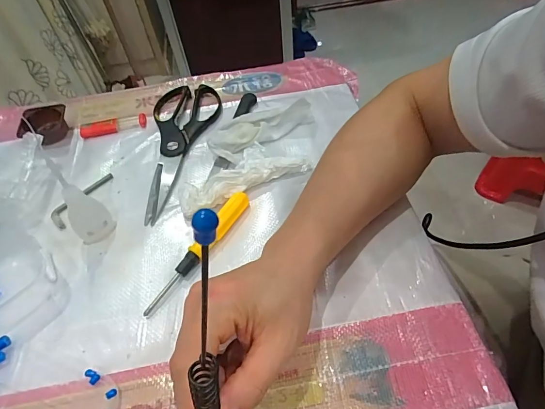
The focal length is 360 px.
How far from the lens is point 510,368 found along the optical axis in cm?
42.4

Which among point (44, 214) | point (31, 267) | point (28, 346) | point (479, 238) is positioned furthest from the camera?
point (479, 238)

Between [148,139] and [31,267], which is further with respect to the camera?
[148,139]

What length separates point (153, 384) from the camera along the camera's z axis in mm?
279

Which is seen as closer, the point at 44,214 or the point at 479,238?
the point at 44,214

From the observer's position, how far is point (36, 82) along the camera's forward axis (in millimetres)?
1175

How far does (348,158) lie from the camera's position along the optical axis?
0.333m

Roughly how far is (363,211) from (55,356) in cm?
28.6

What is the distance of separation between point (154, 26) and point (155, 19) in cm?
4.6

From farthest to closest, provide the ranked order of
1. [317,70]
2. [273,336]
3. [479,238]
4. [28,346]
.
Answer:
[479,238]
[317,70]
[28,346]
[273,336]

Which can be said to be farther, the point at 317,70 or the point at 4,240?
the point at 317,70

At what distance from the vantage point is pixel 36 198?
417mm

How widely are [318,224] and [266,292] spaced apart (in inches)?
3.54

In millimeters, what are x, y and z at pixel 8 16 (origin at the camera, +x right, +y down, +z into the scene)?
(-799, -571, 1104)

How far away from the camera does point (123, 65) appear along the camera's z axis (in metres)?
1.882

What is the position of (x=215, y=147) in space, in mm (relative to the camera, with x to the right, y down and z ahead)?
(-65, -65, 413)

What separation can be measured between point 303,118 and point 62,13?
4.774 feet

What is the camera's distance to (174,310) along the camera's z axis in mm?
319

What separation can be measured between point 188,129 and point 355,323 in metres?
0.309

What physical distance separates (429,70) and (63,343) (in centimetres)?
41.7

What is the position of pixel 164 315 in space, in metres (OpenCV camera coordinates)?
(-0.093, 0.096, 0.316)

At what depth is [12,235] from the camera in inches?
14.86

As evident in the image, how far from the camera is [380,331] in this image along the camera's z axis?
288mm
